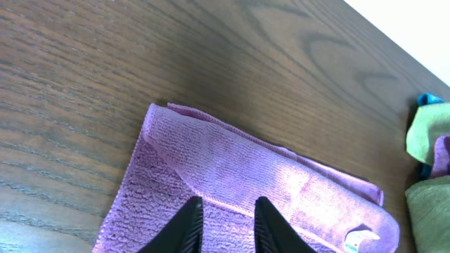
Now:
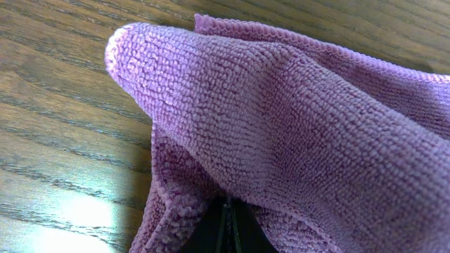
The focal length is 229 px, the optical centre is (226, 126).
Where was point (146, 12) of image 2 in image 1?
[122, 105]
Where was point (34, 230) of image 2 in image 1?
[37, 232]
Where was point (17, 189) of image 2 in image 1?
[30, 206]
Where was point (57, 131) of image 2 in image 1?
[61, 170]
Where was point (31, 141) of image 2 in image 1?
[44, 176]
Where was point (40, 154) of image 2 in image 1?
[48, 184]
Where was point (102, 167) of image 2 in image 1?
[86, 193]
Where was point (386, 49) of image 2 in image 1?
[255, 129]
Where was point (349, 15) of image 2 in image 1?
[236, 111]
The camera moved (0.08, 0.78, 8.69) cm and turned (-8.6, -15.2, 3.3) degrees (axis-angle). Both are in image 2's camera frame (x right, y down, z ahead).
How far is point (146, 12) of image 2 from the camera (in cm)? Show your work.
In image 1: (122, 105)
Lens distortion: small
Without the rotation = (122, 105) rotated by (8.6, 15.2, -3.3) degrees = (185, 77)
Parallax in y = 77 - 12 = 65 px
Pixels from centre = 77 - 126 = -49 px
Depth = (focal length * move down - pixels from centre * move ahead) / parallax = (229 * 0.78 - (-49) * 8.69) / 65 = (178.62 - (-425.81)) / 65 = 604.43 / 65 = 9.3 cm
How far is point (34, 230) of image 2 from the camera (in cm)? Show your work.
In image 1: (37, 232)
Lens distortion: small
Without the rotation = (37, 232) rotated by (8.6, 15.2, -3.3) degrees = (133, 187)
Parallax in x = 133 - 34 = 99 px
Pixels from centre = 133 - 226 = -93 px
Depth = (focal length * move right - pixels from centre * move ahead) / parallax = (229 * 0.08 - (-93) * 8.69) / 99 = (18.32 - (-808.17)) / 99 = 826.49 / 99 = 8.3 cm
